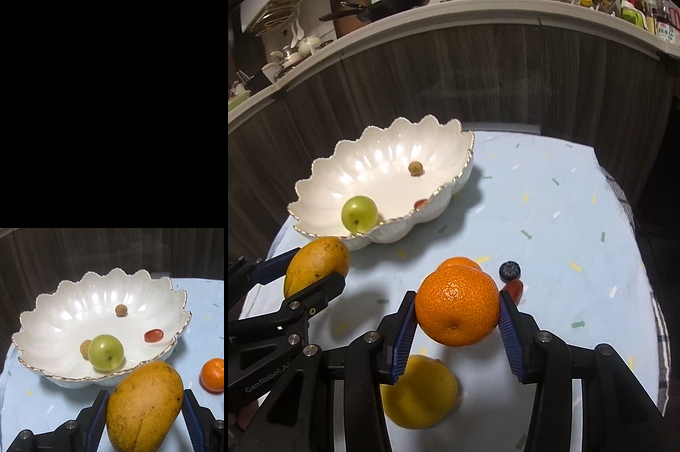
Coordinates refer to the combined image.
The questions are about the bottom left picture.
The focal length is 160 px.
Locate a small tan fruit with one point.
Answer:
(86, 349)

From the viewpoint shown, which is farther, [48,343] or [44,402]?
[48,343]

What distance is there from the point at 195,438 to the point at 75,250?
63.2 centimetres

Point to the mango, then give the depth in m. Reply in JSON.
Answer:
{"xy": [144, 410], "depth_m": 0.092}

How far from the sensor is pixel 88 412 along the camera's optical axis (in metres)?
0.093

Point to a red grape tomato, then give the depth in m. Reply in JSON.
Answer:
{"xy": [154, 335], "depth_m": 0.244}

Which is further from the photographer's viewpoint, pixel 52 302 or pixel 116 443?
pixel 52 302

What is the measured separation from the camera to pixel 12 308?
2.190 ft

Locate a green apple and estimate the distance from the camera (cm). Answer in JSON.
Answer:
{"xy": [106, 352], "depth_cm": 20.2}

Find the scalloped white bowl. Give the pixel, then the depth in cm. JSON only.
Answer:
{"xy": [45, 319], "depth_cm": 30.5}

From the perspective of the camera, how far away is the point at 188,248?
0.527 metres

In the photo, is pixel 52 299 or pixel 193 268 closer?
pixel 52 299

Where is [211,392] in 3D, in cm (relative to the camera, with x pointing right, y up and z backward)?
(12.7, -6.8, -17.7)

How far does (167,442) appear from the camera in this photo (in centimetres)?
14.7

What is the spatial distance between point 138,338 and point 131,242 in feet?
1.440

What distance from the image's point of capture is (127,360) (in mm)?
234

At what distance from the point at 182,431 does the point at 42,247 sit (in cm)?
67.3

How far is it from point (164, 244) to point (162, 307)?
40.3cm

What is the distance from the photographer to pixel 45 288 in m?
0.627

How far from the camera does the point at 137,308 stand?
0.328 metres

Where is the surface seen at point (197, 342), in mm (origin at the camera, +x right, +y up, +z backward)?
(140, -3, -245)

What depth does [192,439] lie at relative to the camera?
73 mm
